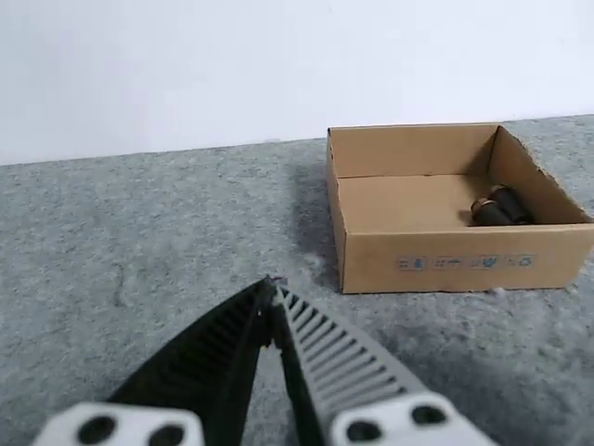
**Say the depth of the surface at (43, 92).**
40.9 cm.

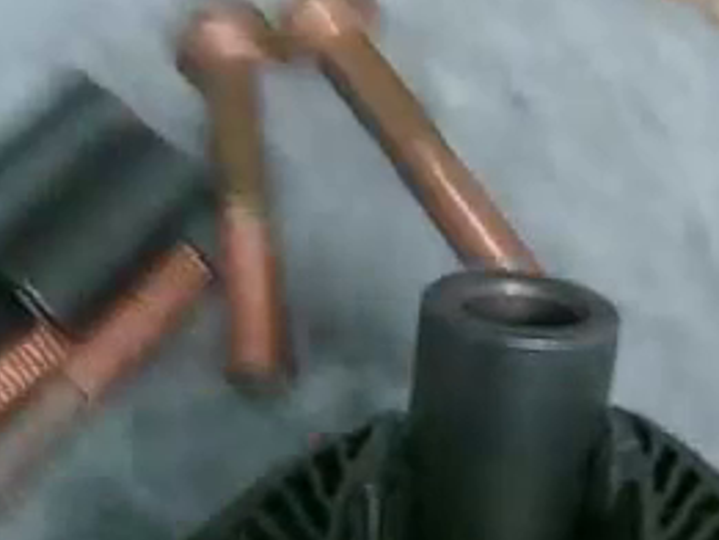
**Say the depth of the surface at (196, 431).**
20.4 cm.

